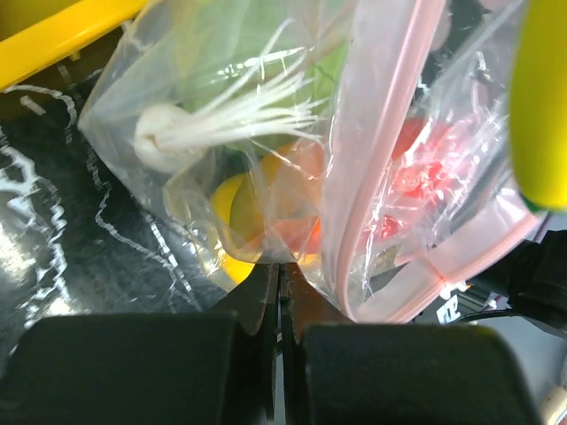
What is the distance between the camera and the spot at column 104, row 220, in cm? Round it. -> 21 centimeters.
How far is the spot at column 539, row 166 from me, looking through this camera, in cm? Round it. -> 6 centimeters.
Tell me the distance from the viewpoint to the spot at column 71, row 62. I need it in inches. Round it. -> Estimated at 7 inches.
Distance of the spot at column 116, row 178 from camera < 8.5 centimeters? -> No.
